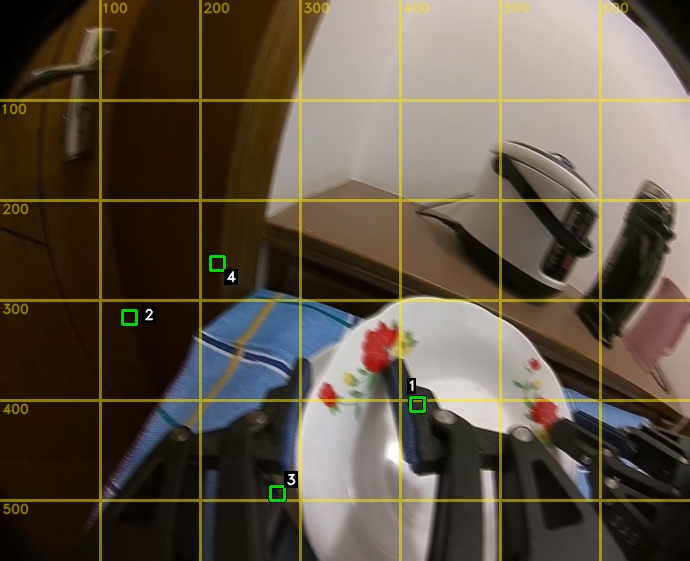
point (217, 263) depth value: 21.9 cm
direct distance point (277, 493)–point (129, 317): 38.9 cm
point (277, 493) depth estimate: 11.2 cm
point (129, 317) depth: 32.4 cm
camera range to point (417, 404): 8.7 cm
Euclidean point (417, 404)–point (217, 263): 20.6 cm
